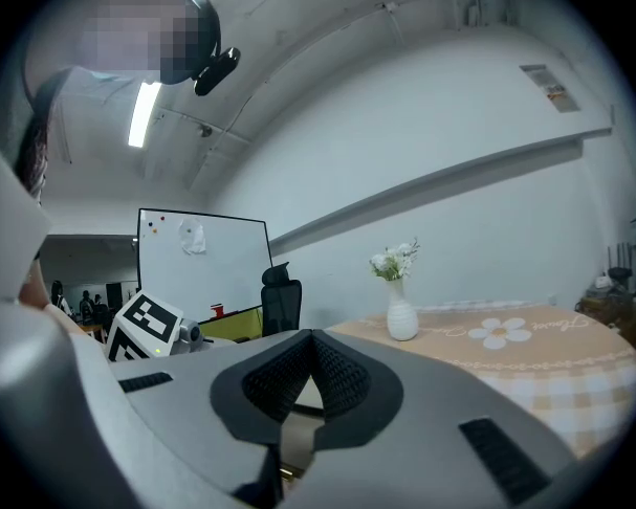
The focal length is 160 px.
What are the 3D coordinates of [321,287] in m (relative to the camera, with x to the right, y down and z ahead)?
(0.030, 0.318, 1.500)

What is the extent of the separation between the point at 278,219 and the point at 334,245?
671mm

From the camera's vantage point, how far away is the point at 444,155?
76.5 cm

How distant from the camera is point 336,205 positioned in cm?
123.0

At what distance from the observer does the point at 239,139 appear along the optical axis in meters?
1.75

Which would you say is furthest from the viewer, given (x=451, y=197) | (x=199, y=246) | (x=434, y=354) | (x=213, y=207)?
(x=213, y=207)

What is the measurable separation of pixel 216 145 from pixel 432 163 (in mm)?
2477

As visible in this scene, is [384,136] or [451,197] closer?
[451,197]

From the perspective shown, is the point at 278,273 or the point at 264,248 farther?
the point at 264,248

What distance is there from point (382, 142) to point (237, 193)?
2015mm

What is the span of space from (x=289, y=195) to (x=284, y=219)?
9.75 inches

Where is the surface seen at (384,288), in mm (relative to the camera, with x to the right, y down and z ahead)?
(517, 266, 1170)

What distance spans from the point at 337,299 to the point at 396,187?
1.03 meters

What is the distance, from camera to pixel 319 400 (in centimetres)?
22.7

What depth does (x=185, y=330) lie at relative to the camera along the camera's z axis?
13.7 cm

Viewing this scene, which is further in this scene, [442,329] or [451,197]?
[451,197]

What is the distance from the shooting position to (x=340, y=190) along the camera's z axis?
3.958 ft

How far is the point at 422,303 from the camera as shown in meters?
1.01

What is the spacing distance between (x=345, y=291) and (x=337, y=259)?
29.5cm

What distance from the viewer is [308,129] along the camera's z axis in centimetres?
135.6

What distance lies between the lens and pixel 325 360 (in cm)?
8.5

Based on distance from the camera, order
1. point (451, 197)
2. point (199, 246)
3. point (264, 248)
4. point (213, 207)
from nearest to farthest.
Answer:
point (451, 197), point (199, 246), point (264, 248), point (213, 207)

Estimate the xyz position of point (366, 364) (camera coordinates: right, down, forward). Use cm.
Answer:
(2.2, 5.0, 6.2)
